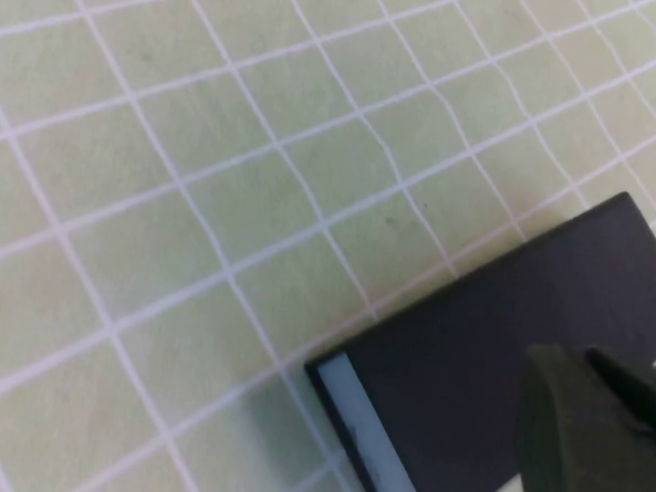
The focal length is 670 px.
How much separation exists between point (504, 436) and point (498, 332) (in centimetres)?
3.8

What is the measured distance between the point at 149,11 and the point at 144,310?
134mm

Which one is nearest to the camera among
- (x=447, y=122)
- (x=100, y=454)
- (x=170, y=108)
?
(x=100, y=454)

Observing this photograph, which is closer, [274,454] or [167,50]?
[274,454]

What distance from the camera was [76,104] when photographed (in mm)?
258

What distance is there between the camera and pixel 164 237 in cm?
24.9

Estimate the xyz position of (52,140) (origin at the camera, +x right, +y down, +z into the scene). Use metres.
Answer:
(-0.102, -0.039, 0.250)

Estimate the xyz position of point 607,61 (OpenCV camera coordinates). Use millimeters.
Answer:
(164, -108, 398)

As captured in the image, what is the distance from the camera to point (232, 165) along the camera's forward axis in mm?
272

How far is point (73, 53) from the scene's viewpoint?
0.27 meters

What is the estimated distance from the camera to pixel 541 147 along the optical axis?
349mm

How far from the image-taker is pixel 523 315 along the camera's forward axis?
0.849ft

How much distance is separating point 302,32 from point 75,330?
172 mm

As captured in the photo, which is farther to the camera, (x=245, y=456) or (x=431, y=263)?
(x=431, y=263)

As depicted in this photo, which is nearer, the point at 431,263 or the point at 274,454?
the point at 274,454

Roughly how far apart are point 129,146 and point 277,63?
8.1cm

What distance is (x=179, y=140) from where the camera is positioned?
267 mm

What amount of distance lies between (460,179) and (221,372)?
15.0 centimetres

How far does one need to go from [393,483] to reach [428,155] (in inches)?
6.04

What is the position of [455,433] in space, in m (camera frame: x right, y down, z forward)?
(0.043, 0.064, 0.229)

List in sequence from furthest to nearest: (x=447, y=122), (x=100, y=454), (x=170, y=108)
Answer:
(x=447, y=122), (x=170, y=108), (x=100, y=454)

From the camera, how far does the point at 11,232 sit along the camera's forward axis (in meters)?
0.23

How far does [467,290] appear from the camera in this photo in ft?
0.83
